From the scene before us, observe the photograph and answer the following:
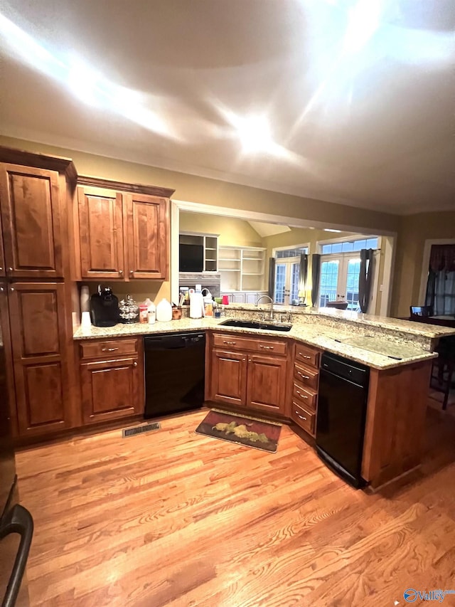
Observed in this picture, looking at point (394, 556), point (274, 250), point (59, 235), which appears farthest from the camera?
point (274, 250)

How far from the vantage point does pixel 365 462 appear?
1804 millimetres

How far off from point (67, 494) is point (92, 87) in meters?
2.78

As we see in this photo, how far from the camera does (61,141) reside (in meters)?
2.45

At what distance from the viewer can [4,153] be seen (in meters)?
1.86

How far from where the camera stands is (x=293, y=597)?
122 centimetres

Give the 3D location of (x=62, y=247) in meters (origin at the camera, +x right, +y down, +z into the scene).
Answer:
(-1.36, -0.46, 2.11)

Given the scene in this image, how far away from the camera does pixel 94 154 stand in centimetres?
262

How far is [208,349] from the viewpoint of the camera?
277 centimetres

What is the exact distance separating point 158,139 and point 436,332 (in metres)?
2.91

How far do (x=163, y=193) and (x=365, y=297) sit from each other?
4482 mm

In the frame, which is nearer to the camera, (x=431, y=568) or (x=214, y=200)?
(x=431, y=568)

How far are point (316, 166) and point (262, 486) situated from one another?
319 centimetres

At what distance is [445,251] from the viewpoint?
453cm

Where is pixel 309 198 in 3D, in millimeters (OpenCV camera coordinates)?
(1251, -1592, 3916)

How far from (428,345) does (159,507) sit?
2248 millimetres

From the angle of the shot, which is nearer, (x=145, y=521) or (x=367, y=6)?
(x=367, y=6)

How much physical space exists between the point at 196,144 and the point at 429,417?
3.75 m

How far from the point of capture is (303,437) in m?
2.41

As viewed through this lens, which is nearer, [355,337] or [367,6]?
[367,6]

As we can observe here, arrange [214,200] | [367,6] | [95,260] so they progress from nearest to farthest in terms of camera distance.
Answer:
[367,6], [95,260], [214,200]

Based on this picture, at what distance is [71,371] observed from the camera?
88.6 inches

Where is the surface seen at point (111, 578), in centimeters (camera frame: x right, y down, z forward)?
(-58, 137, 128)
